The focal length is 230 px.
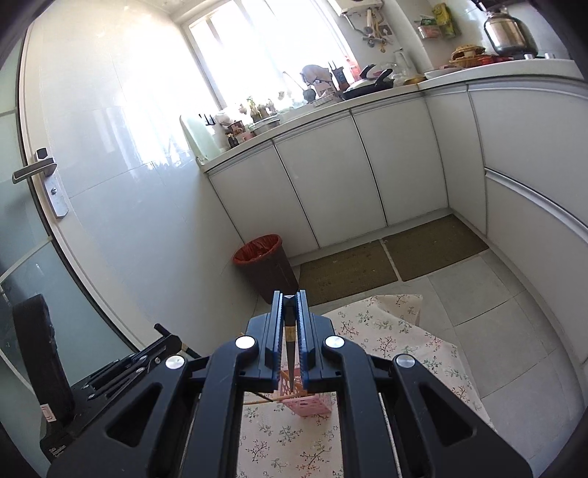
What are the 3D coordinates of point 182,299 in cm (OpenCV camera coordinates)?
(-38.7, 20.3, 73.6)

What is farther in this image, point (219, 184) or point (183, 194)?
point (219, 184)

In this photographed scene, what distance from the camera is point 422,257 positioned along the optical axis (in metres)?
0.953

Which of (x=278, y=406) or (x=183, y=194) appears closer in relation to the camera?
(x=278, y=406)

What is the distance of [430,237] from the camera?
1.039m

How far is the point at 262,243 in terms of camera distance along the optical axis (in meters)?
1.208

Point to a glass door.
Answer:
(37, 221)

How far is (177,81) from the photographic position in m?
1.007

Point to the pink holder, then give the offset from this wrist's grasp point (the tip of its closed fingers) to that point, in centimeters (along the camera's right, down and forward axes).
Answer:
(309,405), offset (3.3, 25.3, 20.1)

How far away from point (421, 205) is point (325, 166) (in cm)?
57.2

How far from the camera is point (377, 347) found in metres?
0.441

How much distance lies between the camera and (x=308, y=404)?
1.075 feet

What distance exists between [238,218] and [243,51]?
134.4 cm

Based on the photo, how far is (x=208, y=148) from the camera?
3.811 ft

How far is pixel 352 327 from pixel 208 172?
101.6cm

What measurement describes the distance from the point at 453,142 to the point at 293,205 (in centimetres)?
86.6

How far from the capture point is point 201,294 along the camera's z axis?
33.09 inches

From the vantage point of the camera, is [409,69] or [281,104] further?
[281,104]

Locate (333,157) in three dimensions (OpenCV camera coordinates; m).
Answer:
(0.205, -0.409, 1.014)
